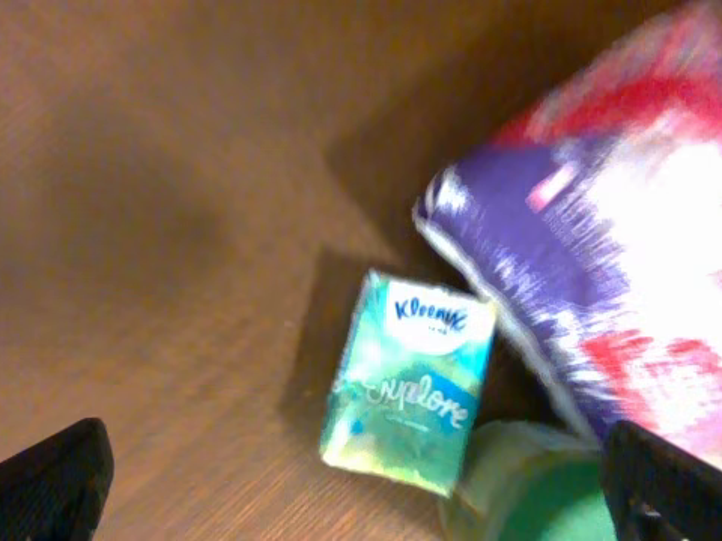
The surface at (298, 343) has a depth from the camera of 206 mm.
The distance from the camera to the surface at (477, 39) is 223 mm.
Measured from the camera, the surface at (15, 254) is 196 mm away.
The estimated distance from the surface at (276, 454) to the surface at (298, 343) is 47 mm.
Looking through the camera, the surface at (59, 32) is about 202 mm away.
